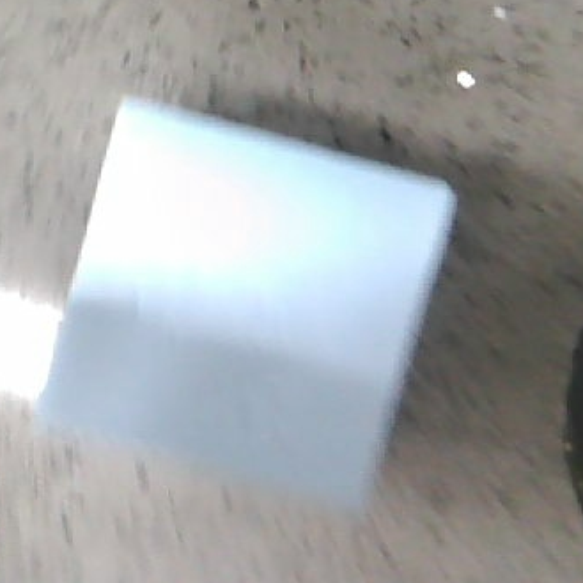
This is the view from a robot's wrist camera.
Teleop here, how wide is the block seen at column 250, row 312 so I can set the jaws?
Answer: 5.8 centimetres.
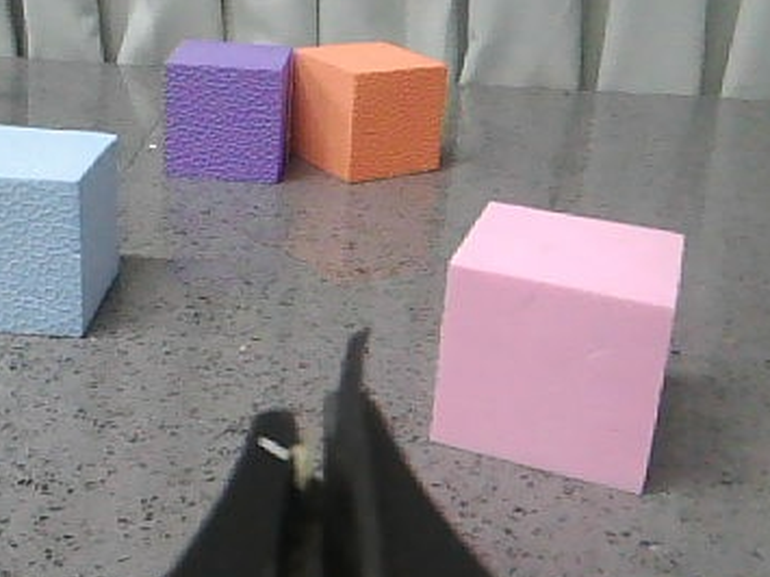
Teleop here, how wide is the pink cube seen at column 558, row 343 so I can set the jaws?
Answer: 6.3 centimetres.
